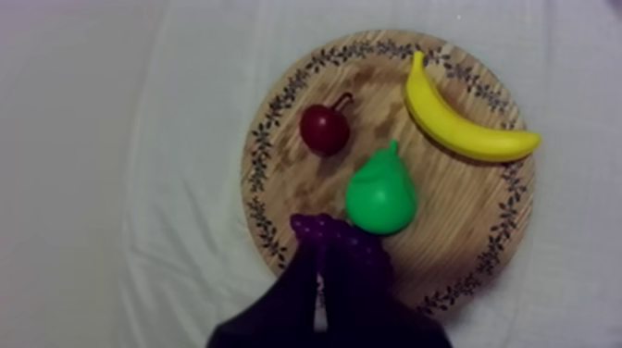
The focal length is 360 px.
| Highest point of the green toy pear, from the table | 6 cm |
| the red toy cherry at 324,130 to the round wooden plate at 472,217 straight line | 18 cm |
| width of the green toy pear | 7 cm |
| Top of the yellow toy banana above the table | 5 cm |
